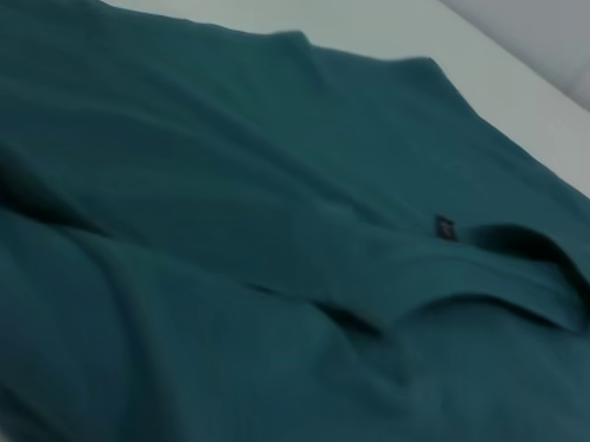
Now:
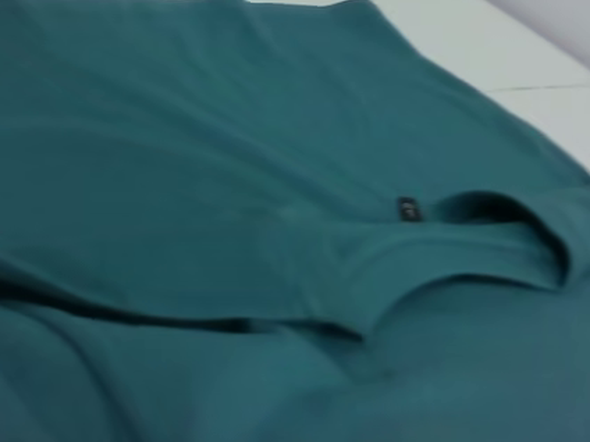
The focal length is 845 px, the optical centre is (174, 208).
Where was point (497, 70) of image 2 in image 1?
out of view
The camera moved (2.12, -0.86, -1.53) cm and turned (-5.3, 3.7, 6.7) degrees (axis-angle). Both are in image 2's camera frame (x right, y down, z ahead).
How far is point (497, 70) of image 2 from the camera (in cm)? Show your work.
Same point in image 1: out of view, so can't triangulate
Depth by eye ≈ 71.9 cm
